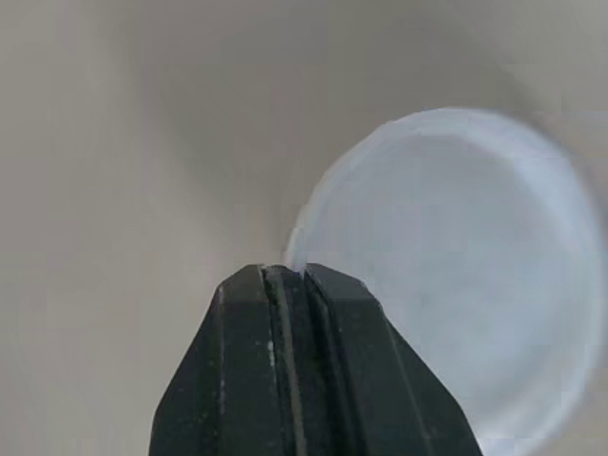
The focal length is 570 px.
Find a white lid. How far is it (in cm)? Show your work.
Position in the image: (462, 217)
Opposite edges: (360, 143), (590, 373)
Apparent size = √((590 - 360)² + (373 - 143)²) = 325 px
Actual size ≈ 6.8 cm
Depth = focal length · actual size / apparent size = 570 · 6.8 / 325 = 11.9 cm
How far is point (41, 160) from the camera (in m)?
0.12
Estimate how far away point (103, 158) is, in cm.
12.5
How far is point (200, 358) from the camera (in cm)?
6.8
